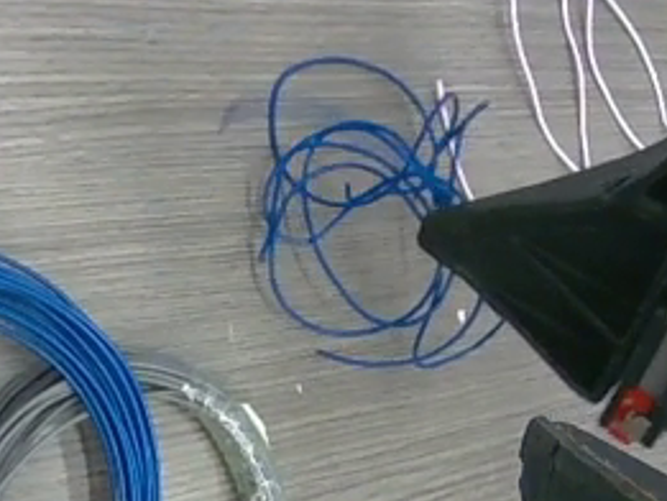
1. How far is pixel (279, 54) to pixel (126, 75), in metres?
Around 0.062 m.
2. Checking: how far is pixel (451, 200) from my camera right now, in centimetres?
That's 40.1 cm.
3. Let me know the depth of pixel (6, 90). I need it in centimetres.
Approximately 31.0 cm.
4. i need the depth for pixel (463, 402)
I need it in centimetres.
That's 38.8 cm.
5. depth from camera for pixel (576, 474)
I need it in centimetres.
Pixel (576, 474) sits about 12.6 cm away.
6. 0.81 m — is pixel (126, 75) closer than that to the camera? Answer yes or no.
yes
